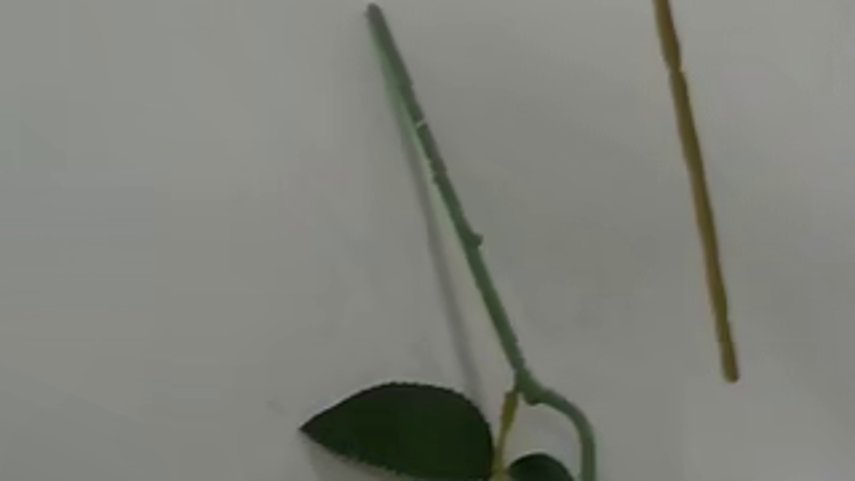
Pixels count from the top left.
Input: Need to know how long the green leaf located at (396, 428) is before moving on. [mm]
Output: approximately 51 mm
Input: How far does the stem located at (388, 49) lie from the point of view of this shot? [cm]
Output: approximately 43.8 cm
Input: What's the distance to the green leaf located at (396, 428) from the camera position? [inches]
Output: approximately 12.1 in
